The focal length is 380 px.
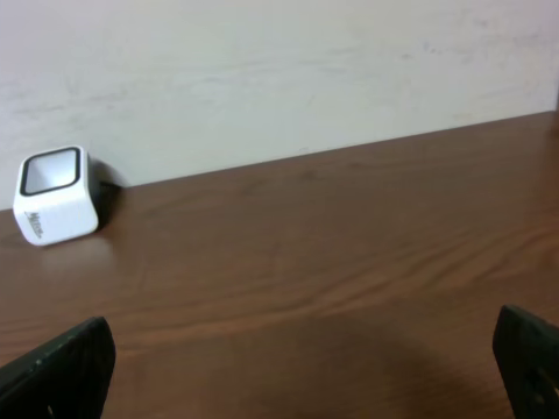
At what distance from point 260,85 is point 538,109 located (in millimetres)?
456

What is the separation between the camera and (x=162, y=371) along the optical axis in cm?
29.7

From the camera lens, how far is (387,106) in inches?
22.42

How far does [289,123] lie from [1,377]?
1.742 feet

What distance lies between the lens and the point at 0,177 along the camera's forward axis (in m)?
0.570

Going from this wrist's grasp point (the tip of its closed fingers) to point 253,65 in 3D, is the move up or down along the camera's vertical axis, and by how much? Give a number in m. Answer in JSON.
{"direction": "up", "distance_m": 0.234}

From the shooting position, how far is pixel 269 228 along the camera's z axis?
0.442 m

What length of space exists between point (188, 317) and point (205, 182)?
27.2cm

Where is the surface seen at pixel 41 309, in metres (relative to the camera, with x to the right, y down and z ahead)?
(-0.237, 0.099, 0.384)

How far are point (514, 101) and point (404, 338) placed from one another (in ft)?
1.611

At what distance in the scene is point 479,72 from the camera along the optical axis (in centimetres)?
55.7

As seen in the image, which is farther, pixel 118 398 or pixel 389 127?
pixel 389 127

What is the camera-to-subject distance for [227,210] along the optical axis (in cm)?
49.4

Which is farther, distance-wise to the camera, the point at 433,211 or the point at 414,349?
the point at 433,211

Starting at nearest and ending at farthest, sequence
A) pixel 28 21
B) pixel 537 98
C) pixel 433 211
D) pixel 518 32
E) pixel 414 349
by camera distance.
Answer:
pixel 414 349
pixel 433 211
pixel 28 21
pixel 518 32
pixel 537 98

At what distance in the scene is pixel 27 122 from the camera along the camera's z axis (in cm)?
53.5

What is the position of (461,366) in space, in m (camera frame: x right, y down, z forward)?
(0.129, 0.110, 0.259)

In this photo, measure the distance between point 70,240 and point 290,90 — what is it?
356 mm

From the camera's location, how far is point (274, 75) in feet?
1.747

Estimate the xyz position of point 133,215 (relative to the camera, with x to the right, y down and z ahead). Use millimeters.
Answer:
(-197, 9, 520)

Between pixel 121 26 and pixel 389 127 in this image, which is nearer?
pixel 121 26

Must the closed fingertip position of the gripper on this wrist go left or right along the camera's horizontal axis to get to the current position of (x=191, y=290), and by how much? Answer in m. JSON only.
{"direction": "left", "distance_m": 0.089}

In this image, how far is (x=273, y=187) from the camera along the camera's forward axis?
525mm

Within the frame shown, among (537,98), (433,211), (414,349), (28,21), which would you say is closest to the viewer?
(414,349)

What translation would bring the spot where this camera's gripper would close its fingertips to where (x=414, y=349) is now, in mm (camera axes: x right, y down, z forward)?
(96, 70, 182)

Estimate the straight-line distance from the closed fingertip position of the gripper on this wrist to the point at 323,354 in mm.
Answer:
208

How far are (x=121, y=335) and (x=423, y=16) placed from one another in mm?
536
